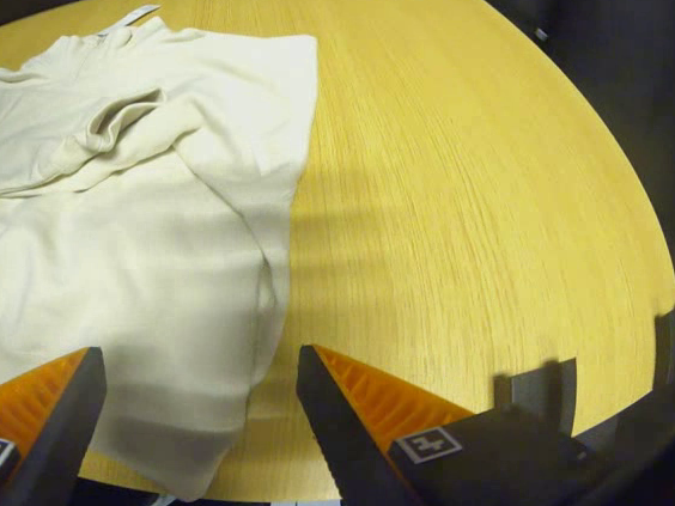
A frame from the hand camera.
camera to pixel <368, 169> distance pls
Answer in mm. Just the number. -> 283
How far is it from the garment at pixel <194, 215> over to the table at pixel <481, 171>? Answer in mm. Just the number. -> 225
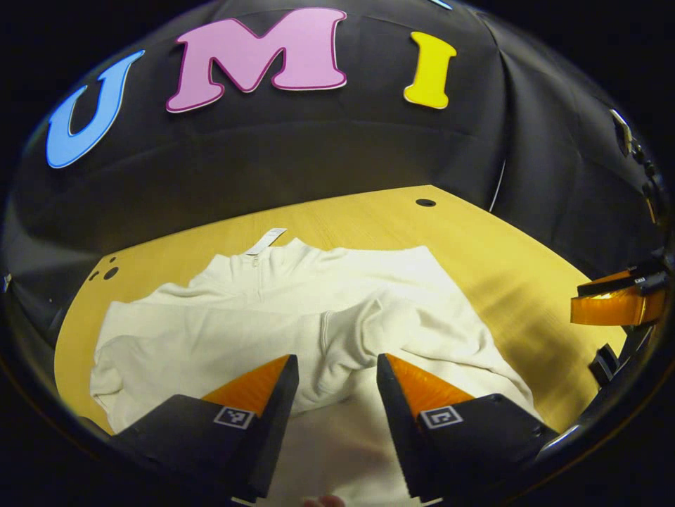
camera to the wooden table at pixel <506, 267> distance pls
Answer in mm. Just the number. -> 329
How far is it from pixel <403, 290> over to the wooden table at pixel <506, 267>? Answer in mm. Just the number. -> 223
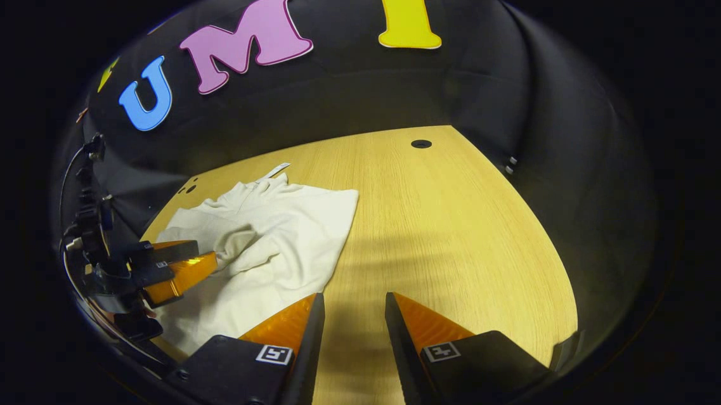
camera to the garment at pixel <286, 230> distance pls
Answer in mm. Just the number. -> 308
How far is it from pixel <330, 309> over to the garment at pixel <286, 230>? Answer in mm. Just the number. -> 159
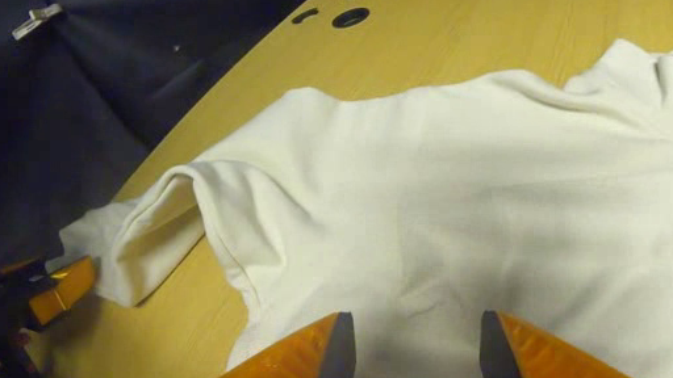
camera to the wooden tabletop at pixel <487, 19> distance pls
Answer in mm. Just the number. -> 421
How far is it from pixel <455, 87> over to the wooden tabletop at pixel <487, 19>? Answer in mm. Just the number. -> 150
